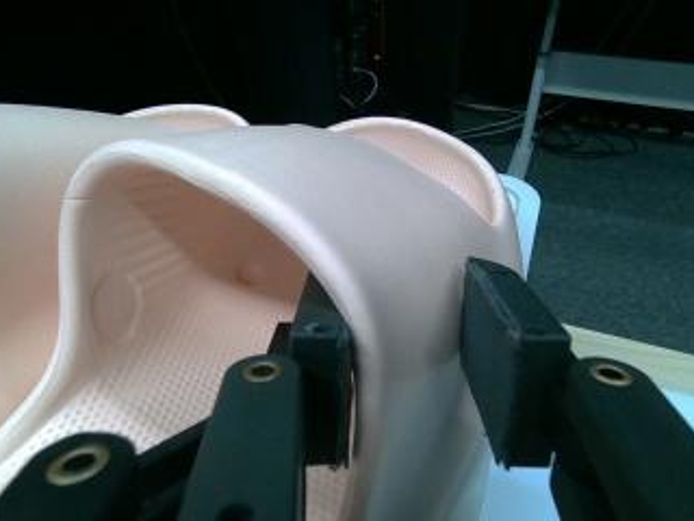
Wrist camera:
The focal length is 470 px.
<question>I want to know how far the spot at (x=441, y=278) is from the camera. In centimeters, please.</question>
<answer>10.3 centimeters</answer>
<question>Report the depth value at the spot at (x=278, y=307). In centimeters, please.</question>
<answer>18.7 centimeters</answer>
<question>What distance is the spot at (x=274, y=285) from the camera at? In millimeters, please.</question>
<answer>189 millimeters</answer>
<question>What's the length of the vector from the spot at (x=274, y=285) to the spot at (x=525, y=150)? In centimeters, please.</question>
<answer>177.9 centimeters</answer>
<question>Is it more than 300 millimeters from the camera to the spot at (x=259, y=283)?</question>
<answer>Nope</answer>
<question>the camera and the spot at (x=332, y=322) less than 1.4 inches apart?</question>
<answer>Nope</answer>
